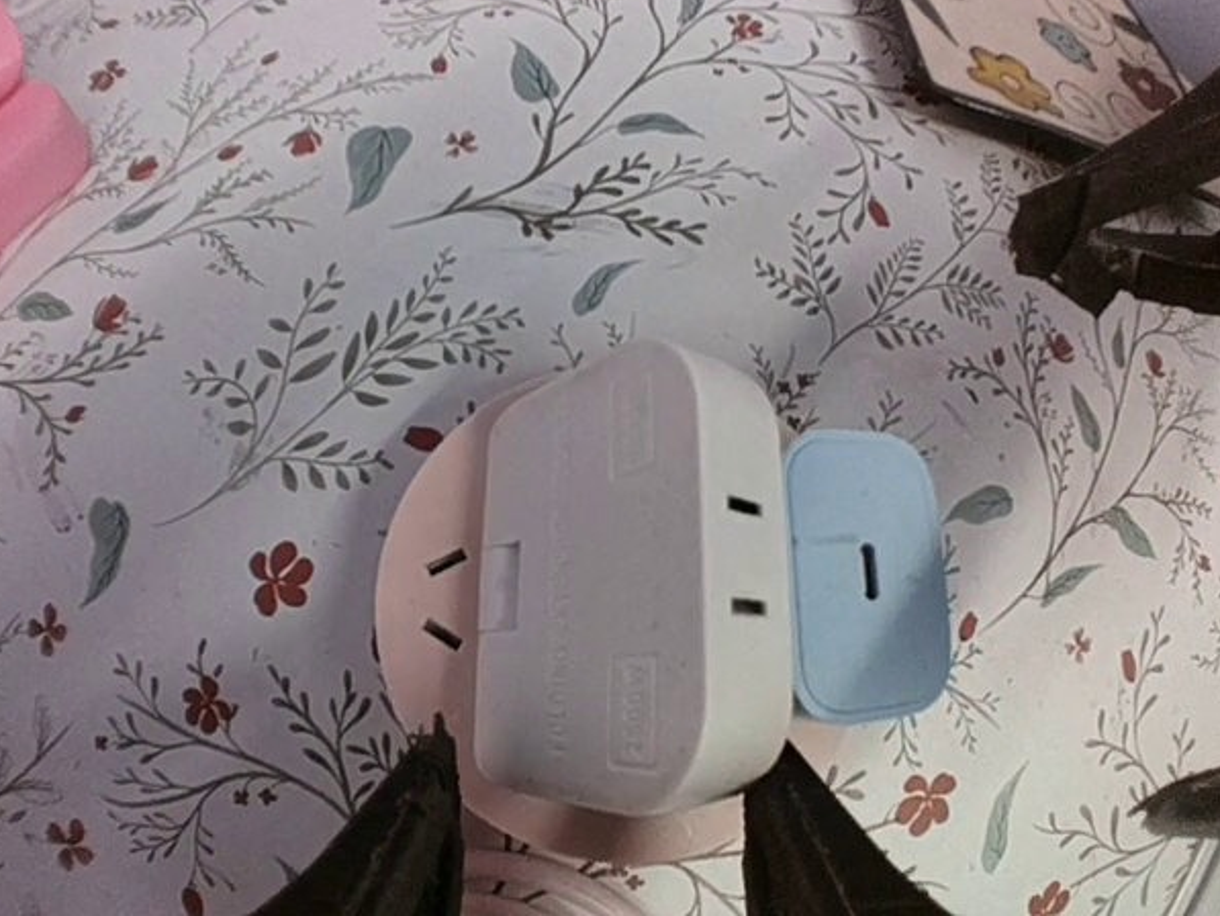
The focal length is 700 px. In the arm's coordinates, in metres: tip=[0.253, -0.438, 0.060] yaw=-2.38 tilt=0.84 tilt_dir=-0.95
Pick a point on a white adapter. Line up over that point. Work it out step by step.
White adapter: at (636, 655)
Spot straight below the gripper: (603, 768)
Error right in the image ≈ 0.000 m
Error up in the image ≈ 0.016 m
Image right, in the arm's axes = (cos(yaw), sin(yaw)) = (cos(-2.38), sin(-2.38)) = (-0.724, -0.690)
Image up, in the arm's axes = (-sin(yaw), cos(yaw)) = (0.690, -0.724)
Move = error right × image right + error up × image up = 0.000 × (-0.724, -0.690) + 0.016 × (0.690, -0.724) = (0.011, -0.012) m
Goal = tip + move = (0.253, -0.438) + (0.011, -0.012) = (0.264, -0.450) m
Length of the move = √(0.011² + (-0.012)²) = 0.016 m
Lined up before moving (within 0.02 m)? 0.016 < 0.02, so yes
